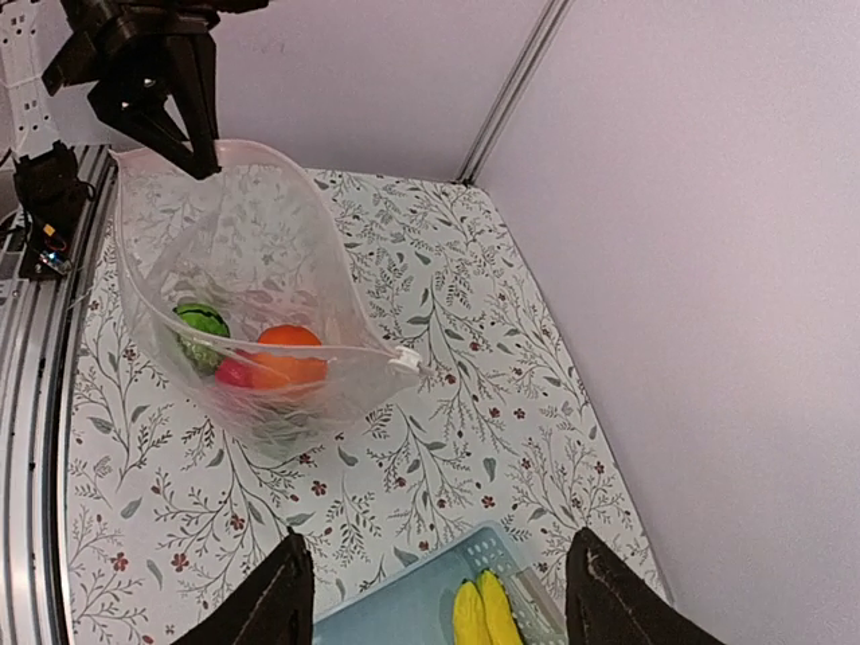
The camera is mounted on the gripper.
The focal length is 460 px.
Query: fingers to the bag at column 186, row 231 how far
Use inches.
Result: About 9.8 inches.
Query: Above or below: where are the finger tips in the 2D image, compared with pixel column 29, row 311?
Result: Below.
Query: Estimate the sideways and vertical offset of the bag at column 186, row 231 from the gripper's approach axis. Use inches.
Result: 6.1 inches left / 1.1 inches up.
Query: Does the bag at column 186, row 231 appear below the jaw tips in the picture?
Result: No.
